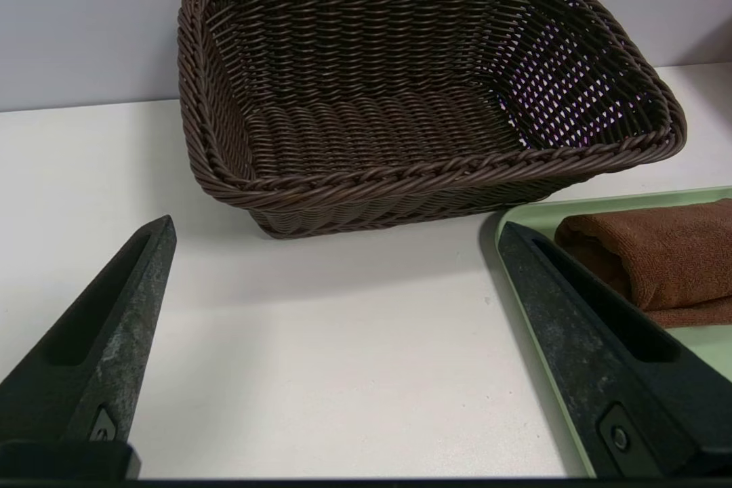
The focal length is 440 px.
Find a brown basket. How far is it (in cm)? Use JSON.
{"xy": [385, 112], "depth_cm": 38.2}
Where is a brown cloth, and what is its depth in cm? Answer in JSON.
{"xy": [659, 251], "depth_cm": 25.1}
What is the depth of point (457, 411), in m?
0.262
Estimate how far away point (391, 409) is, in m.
0.262
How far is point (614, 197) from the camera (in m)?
0.336
